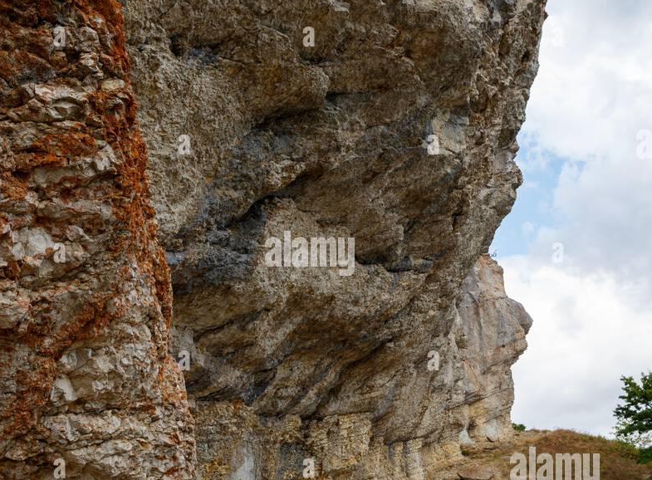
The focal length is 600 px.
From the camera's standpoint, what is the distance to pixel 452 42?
15.0m

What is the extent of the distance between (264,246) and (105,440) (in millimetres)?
7850

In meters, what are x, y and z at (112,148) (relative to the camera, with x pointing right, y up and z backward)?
(-2.51, 1.07, -7.06)

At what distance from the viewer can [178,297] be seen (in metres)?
13.6

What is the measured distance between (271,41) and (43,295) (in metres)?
7.70

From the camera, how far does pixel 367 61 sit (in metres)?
14.2

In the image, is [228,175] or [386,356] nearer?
[228,175]

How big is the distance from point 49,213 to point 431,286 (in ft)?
54.5

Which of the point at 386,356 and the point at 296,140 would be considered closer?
the point at 296,140

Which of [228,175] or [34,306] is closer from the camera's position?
[34,306]

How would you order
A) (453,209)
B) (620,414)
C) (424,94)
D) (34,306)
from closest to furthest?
(34,306), (424,94), (453,209), (620,414)

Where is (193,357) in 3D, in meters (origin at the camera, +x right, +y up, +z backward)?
(-3.29, -2.93, -14.57)

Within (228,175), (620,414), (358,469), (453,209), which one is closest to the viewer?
(228,175)

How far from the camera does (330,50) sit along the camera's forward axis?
44.5 feet

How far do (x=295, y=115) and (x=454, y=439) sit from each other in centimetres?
2859

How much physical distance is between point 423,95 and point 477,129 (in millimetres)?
3492

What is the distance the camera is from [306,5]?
12442 mm

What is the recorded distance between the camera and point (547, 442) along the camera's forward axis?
1559 inches

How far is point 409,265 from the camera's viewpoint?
1982cm

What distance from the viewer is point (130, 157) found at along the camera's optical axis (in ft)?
24.1

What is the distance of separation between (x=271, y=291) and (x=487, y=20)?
8861 mm

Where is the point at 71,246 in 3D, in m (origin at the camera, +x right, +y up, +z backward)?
(-2.91, -0.08, -6.78)

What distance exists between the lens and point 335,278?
17044 mm
